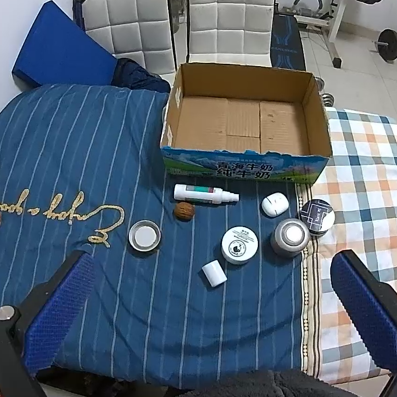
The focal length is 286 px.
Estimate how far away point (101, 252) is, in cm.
52.8
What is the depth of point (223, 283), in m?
0.507
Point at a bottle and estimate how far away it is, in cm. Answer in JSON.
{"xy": [203, 195], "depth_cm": 57.9}
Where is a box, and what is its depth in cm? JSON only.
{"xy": [245, 124], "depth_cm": 70.0}
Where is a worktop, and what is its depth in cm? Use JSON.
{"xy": [99, 150], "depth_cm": 64.8}
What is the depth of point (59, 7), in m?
0.837
